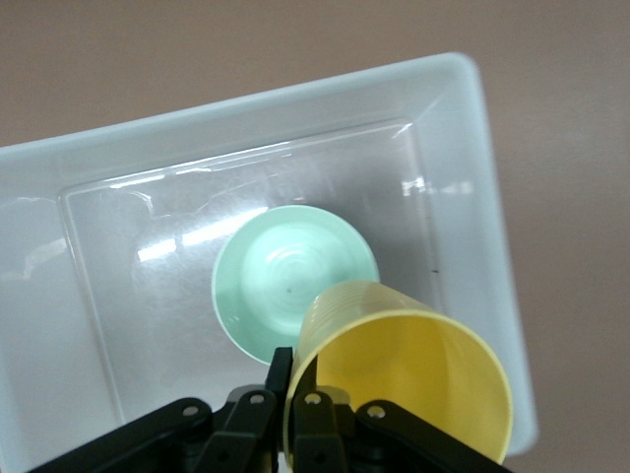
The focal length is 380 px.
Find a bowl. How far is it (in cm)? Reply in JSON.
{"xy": [286, 281], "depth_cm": 32.3}
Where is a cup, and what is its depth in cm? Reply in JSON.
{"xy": [404, 366], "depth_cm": 20.4}
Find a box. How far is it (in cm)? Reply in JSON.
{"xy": [472, 197], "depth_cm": 23.9}
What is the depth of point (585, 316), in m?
0.328
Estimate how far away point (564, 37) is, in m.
0.309
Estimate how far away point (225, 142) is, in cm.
28.8
